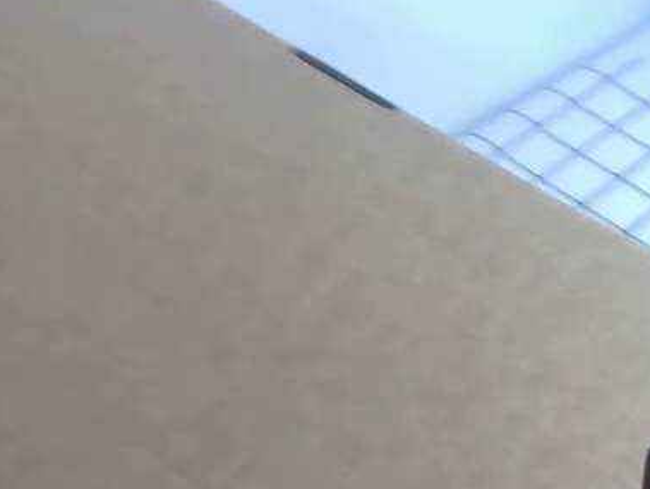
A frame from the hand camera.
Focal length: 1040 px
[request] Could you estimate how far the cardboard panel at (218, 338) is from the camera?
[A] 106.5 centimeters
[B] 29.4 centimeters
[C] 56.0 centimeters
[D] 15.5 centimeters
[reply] B
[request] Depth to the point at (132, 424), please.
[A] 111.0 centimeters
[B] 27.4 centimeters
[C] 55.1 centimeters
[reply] B
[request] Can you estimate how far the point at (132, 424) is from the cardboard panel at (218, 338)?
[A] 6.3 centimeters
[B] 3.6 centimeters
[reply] B
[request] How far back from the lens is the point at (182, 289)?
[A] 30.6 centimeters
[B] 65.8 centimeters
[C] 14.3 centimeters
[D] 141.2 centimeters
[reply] A
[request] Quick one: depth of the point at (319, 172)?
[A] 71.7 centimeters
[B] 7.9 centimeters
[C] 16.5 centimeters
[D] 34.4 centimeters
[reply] D
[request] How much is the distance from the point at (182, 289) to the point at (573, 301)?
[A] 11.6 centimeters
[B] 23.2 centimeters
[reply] A
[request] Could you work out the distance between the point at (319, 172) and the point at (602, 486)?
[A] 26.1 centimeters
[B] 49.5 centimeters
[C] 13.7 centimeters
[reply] C
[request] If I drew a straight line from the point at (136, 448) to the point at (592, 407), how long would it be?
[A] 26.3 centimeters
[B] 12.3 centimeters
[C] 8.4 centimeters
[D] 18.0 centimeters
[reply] B
